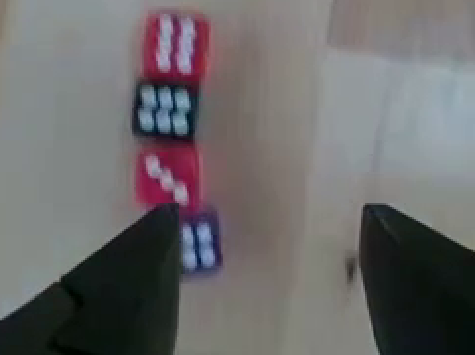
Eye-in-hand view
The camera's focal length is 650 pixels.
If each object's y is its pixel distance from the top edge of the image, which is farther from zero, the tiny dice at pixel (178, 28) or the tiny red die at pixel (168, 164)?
the tiny red die
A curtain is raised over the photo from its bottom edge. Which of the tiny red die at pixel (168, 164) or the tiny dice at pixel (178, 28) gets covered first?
the tiny red die
